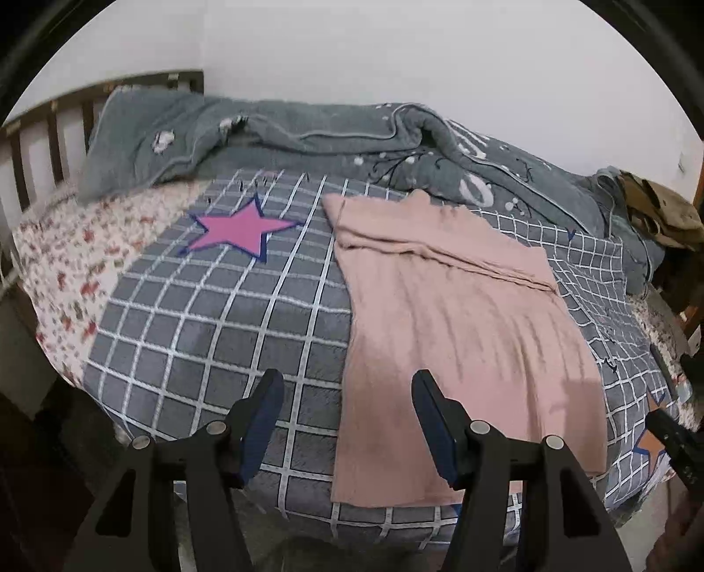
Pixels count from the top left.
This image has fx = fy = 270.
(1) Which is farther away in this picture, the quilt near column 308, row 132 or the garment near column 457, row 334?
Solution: the quilt
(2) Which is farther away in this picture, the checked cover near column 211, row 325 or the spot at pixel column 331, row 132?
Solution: the spot at pixel column 331, row 132
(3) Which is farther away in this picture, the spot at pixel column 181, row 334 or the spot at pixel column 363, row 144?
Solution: the spot at pixel column 363, row 144
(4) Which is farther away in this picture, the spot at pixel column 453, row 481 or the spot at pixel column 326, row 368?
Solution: the spot at pixel column 326, row 368
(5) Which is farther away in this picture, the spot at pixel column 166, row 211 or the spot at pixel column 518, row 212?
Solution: the spot at pixel column 518, row 212
